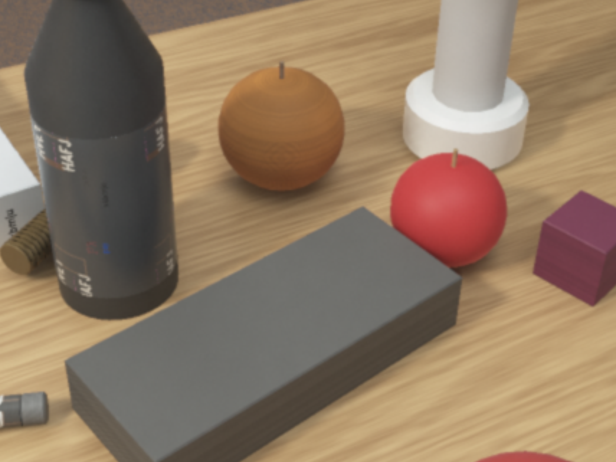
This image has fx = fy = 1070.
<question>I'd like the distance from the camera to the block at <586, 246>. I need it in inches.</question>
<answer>20.7 in</answer>
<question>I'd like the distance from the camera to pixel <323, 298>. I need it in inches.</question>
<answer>19.5 in</answer>
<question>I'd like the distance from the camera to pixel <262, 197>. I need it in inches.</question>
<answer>23.9 in</answer>
